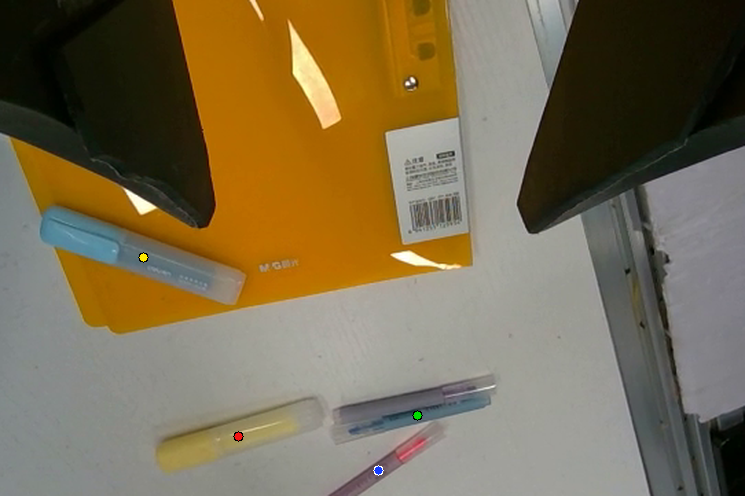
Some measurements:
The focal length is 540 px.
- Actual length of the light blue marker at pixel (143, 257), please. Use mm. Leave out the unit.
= 116
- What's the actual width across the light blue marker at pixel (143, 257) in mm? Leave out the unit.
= 22
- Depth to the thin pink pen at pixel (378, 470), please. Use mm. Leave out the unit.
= 415
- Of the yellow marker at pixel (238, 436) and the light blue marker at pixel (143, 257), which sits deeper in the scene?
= yellow marker
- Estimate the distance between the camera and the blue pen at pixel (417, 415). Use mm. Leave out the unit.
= 393
